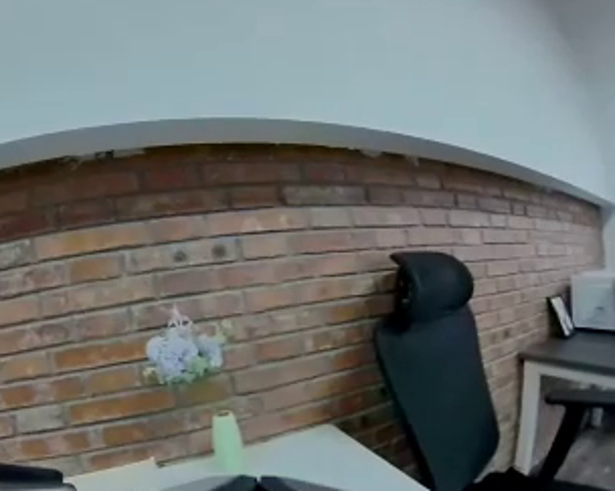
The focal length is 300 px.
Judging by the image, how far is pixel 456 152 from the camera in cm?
86.8

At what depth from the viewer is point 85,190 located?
0.544 meters

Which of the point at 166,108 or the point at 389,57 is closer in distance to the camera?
the point at 166,108

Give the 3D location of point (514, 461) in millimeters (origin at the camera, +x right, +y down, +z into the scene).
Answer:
(940, 851, 992)

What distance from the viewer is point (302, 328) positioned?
0.688 meters

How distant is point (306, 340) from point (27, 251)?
642mm

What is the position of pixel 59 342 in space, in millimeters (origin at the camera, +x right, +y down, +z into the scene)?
(-488, 168, 460)

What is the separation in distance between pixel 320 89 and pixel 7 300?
78.0 centimetres

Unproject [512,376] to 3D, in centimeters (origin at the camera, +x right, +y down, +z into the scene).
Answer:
(82.6, 46.3, 103.3)

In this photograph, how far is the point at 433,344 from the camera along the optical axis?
2.273 feet

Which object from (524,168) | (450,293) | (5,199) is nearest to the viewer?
(5,199)

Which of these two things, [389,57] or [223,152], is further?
[389,57]

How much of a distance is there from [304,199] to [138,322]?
470 millimetres

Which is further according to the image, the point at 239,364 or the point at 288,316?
the point at 288,316

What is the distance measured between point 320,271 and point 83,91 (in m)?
0.612

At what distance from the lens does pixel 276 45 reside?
635 millimetres

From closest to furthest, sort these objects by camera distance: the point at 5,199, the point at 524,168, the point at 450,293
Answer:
1. the point at 5,199
2. the point at 450,293
3. the point at 524,168

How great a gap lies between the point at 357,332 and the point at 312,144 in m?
0.467

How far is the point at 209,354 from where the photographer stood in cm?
46.0

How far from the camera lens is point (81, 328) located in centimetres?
48.6

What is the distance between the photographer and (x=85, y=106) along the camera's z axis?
1.475ft

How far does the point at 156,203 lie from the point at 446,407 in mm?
798

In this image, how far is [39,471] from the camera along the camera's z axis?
18.7 centimetres
